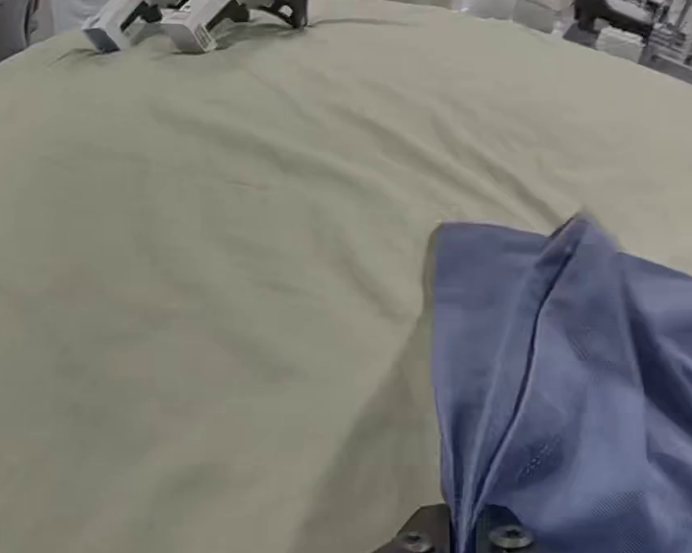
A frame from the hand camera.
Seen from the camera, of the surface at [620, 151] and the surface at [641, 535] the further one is the surface at [620, 151].
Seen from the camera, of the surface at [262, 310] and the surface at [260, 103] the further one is the surface at [260, 103].
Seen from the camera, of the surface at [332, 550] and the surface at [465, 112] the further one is the surface at [465, 112].
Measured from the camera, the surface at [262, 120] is 42 cm away.
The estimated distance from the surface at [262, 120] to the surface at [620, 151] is 37 cm.
